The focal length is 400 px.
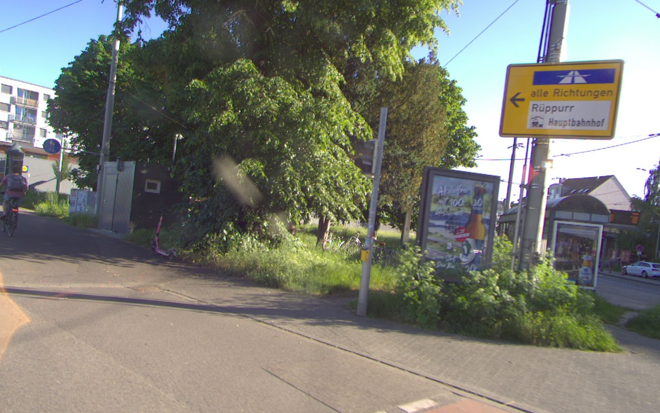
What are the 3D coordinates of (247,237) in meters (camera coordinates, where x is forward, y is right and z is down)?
(9.96, -2.06, 0.74)

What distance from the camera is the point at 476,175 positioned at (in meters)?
7.17

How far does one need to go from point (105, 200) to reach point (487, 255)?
14050 millimetres

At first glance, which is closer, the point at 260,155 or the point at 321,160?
the point at 321,160

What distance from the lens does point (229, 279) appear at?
8587mm

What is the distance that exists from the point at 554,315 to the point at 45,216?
68.4 ft

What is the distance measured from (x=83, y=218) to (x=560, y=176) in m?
25.3

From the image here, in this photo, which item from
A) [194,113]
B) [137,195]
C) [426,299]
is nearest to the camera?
[426,299]

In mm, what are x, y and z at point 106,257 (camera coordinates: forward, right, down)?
(9407, -5312, 1169)

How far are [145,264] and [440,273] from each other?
22.0ft

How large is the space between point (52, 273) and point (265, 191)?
17.5 ft

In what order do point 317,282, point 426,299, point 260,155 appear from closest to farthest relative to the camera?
point 426,299, point 317,282, point 260,155

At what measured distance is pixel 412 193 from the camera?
1543 centimetres

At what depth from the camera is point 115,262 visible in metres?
9.11

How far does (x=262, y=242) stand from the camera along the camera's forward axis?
11597 millimetres

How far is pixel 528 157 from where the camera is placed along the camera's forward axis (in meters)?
7.47

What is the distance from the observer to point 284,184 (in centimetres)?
916

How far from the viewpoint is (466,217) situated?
7187 mm

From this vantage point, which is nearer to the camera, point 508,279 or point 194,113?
point 508,279

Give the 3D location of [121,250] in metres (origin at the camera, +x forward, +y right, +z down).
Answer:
(10.90, -5.76, 1.16)

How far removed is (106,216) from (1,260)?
7715 millimetres

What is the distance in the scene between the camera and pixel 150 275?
8.36m

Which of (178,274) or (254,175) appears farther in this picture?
(254,175)
